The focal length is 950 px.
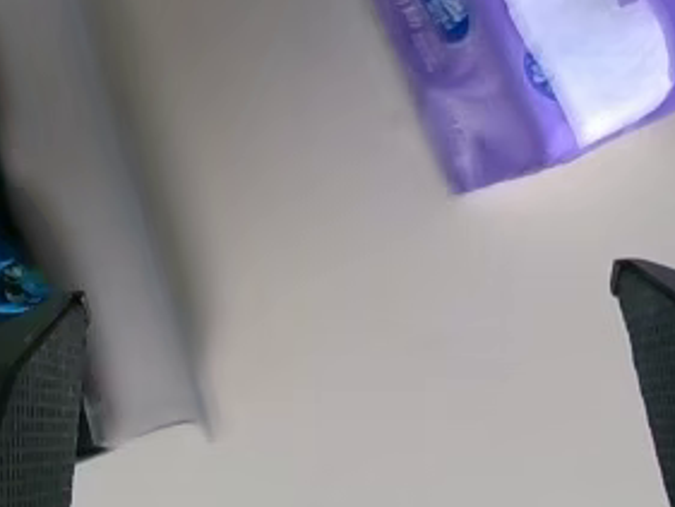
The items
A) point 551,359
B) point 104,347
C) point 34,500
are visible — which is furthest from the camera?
point 551,359

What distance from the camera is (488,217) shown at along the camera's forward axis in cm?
34.4

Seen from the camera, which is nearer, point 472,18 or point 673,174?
point 472,18

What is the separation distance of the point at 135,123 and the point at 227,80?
3.4 cm

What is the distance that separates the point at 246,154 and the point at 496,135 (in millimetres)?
81

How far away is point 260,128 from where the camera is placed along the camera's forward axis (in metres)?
0.314

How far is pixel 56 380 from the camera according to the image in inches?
4.51

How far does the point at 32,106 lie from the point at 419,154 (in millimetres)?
133

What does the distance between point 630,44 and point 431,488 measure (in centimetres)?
15.8

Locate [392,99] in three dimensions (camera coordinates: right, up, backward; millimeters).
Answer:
(19, 54, -333)

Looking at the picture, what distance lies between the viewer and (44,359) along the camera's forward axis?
4.33 inches

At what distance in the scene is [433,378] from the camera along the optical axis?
0.330 metres

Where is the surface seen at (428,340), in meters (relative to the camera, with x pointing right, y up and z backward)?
(0.031, -0.030, -0.331)

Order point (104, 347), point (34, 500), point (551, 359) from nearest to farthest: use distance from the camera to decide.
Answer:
point (34, 500) → point (104, 347) → point (551, 359)

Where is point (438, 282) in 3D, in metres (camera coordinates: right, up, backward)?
(0.035, -0.010, -0.334)

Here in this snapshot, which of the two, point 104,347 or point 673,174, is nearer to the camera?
point 104,347

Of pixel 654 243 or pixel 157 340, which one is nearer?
pixel 157 340

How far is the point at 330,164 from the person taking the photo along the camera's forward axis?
322mm

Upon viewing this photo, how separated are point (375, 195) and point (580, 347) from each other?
0.318ft

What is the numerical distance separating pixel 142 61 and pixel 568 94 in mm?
132

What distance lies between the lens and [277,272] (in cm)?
31.2

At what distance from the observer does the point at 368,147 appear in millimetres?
328

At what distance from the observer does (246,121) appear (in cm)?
31.2
